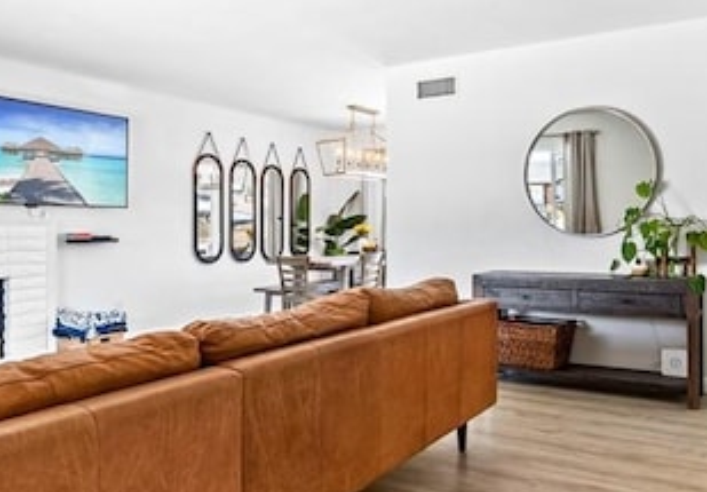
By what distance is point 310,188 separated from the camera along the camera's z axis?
888 cm

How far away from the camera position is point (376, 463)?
2.43 m

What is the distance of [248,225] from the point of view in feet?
25.8

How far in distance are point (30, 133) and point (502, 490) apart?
4.53m

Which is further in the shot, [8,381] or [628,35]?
[628,35]

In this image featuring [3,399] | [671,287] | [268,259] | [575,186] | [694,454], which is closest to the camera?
[3,399]

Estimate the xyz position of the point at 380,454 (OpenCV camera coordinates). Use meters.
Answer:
(0.10, 0.72, 2.45)

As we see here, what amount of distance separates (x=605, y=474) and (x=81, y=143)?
4.84 metres

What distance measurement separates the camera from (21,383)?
57.1 inches

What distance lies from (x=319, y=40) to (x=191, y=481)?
12.3 ft

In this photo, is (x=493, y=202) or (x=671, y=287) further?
(x=493, y=202)

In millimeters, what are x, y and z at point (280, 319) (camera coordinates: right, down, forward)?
(-224, 221, 2165)

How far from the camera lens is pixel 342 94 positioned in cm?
678

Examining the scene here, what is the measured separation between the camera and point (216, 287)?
24.4 feet

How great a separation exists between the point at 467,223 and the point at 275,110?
10.6 feet

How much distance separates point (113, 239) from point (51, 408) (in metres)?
4.99

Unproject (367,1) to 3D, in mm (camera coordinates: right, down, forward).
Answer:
(83, -1435, 3976)

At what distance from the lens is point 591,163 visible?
15.4 feet

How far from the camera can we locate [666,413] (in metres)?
3.88

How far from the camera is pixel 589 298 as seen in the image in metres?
4.21

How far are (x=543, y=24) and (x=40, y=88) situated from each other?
3952 millimetres

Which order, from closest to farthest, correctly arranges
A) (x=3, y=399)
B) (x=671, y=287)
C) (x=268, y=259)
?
(x=3, y=399)
(x=671, y=287)
(x=268, y=259)

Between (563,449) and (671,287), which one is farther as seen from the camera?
(671,287)
